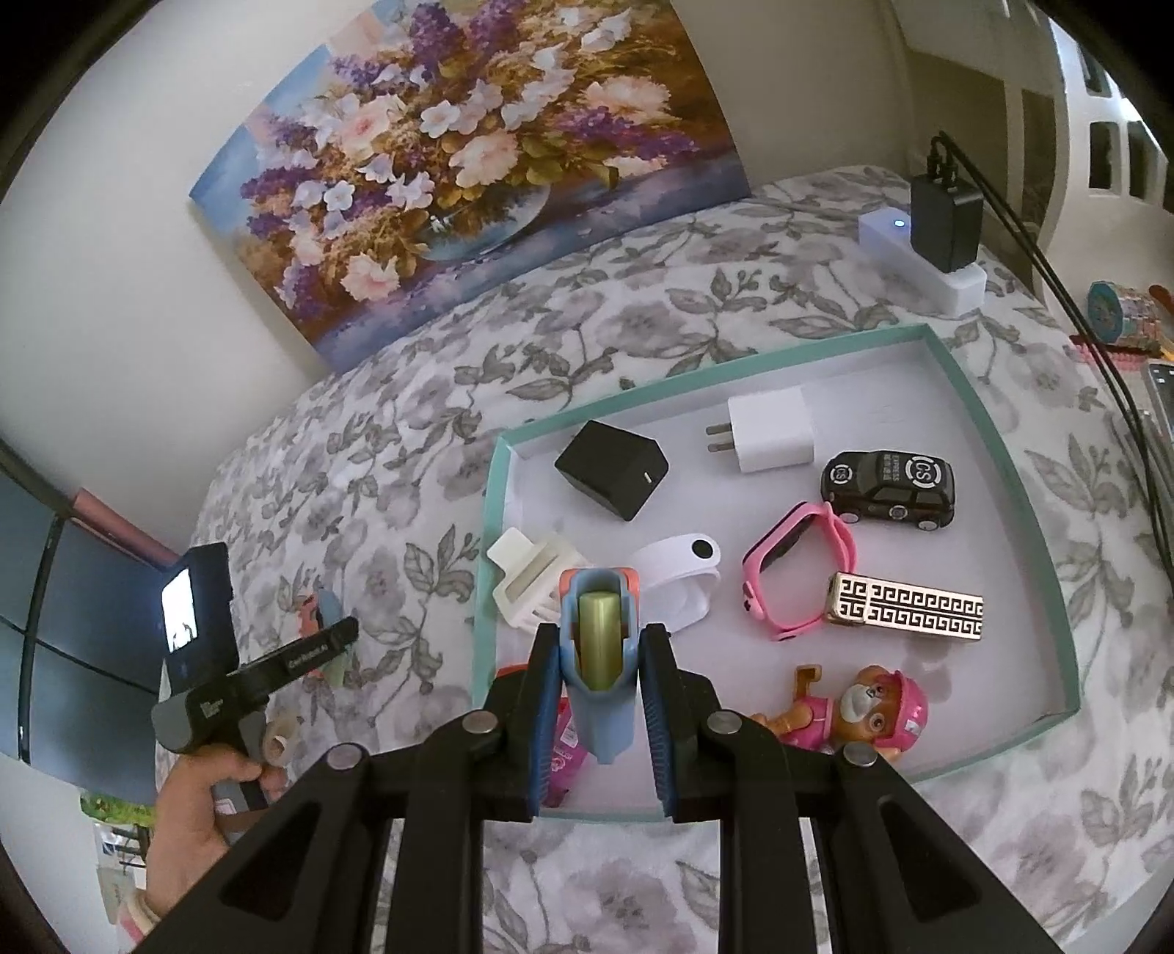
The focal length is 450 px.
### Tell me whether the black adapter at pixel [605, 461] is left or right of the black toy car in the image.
Left

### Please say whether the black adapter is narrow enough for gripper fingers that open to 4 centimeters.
Nope

